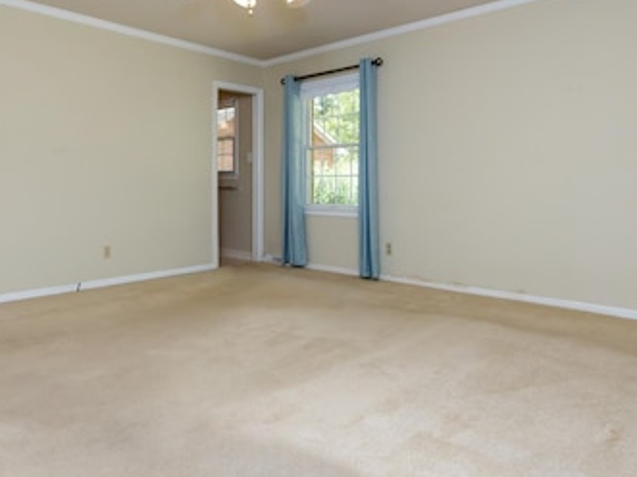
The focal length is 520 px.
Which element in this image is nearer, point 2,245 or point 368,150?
point 2,245

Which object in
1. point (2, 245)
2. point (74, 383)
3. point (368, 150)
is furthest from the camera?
point (368, 150)

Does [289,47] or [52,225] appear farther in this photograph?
[289,47]

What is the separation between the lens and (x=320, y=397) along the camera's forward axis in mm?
2525

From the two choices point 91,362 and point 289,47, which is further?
point 289,47

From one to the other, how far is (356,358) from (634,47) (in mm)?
2979

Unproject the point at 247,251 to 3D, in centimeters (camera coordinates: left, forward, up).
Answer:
(93, 674, -13)

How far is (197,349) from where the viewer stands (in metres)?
3.20

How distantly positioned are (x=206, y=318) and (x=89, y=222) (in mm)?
1774

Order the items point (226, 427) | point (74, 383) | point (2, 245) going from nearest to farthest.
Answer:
1. point (226, 427)
2. point (74, 383)
3. point (2, 245)

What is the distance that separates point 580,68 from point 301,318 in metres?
2.85

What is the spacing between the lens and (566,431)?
7.30 ft

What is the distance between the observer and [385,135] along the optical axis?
5206mm

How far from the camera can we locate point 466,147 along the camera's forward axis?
4670 mm

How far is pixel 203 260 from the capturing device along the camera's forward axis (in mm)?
5854

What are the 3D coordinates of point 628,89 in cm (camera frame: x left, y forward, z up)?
(-224, 380, 110)

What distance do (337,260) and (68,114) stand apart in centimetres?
306

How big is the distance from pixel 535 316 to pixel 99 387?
9.83 ft

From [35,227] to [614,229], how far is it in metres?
4.65

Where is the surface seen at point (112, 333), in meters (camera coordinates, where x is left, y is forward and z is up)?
(1.36, 3.49, -0.61)

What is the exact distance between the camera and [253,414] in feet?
7.66

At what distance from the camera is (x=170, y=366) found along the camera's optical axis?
2906 mm

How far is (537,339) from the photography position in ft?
11.3
